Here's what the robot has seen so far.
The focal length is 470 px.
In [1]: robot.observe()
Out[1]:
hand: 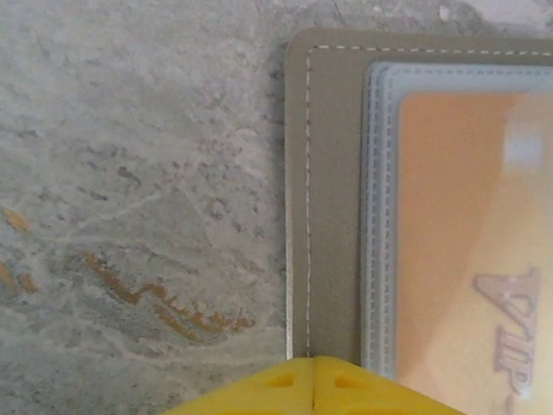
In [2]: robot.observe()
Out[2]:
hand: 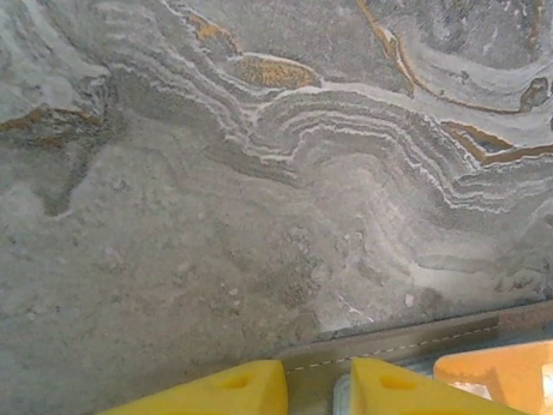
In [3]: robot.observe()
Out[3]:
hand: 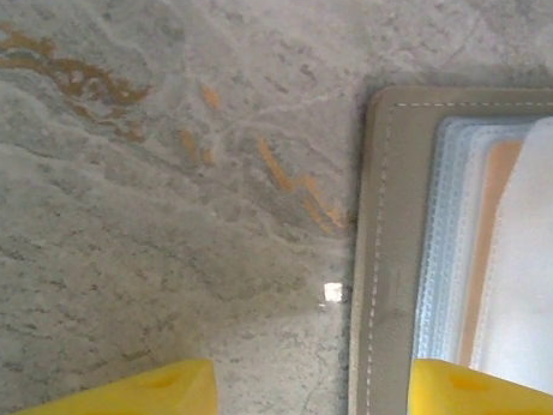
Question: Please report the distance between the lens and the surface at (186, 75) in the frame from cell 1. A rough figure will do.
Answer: 84 mm

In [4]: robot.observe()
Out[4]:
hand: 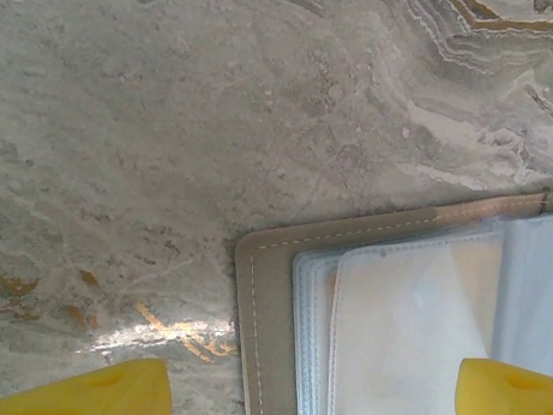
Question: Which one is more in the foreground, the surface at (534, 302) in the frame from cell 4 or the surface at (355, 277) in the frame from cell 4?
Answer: the surface at (355, 277) in the frame from cell 4

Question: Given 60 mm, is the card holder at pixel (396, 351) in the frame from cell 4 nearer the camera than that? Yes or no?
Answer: no

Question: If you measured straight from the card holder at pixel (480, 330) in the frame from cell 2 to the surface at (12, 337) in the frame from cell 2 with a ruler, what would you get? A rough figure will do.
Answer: 98 mm

